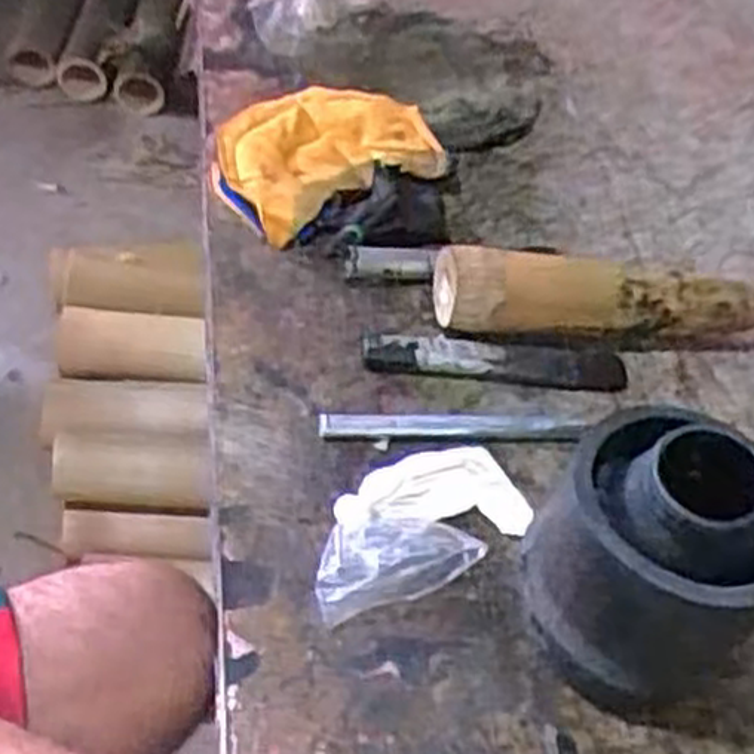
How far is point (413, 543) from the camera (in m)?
0.541
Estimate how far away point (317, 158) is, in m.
0.723
